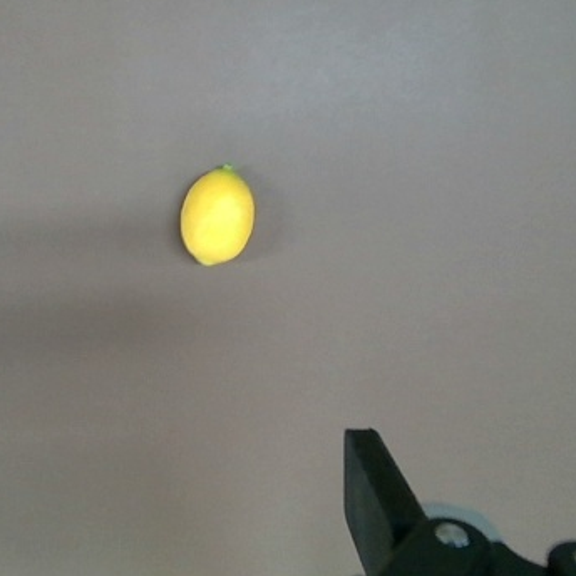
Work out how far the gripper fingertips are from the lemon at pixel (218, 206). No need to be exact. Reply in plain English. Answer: Approximately 412 millimetres.
